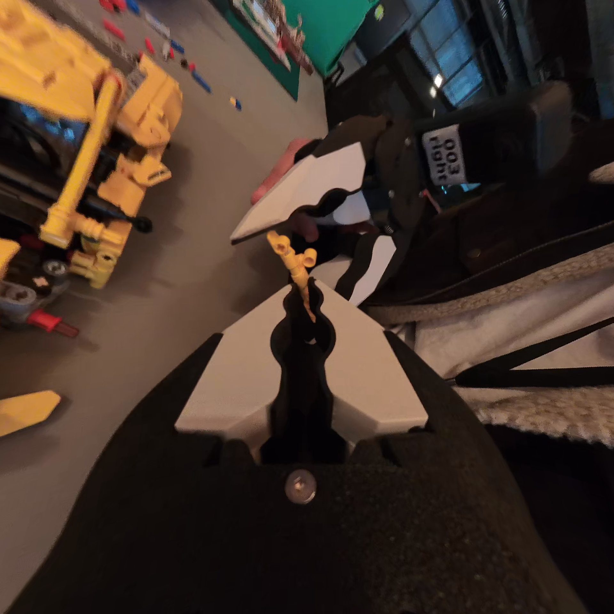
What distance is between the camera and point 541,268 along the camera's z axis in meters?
0.23

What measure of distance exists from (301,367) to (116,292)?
122 millimetres

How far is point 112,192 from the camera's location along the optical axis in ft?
0.40

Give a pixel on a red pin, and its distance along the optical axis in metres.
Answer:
(50, 322), 0.101 metres

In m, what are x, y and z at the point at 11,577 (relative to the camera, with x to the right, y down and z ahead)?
(-0.094, 0.086, 0.082)

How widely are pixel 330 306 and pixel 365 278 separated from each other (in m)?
0.08

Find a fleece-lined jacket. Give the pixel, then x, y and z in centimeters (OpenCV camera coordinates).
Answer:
[498,315], at (19.3, 0.9, 26.0)

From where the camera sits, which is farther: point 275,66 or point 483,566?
point 275,66

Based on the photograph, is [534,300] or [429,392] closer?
[429,392]

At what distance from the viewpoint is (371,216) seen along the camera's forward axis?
194 mm

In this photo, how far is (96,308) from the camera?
13.1cm

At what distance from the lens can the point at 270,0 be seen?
81.5 cm

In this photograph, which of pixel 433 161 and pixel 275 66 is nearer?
pixel 433 161

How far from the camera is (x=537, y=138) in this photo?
0.424 ft

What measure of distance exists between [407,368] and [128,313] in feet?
0.47

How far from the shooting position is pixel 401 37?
3.347 feet

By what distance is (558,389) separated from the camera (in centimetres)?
18.8

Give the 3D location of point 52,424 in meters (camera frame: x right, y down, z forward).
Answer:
(-0.101, 0.047, 0.102)

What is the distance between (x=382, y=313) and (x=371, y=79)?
1.25 metres

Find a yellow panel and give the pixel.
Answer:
(26, 412)
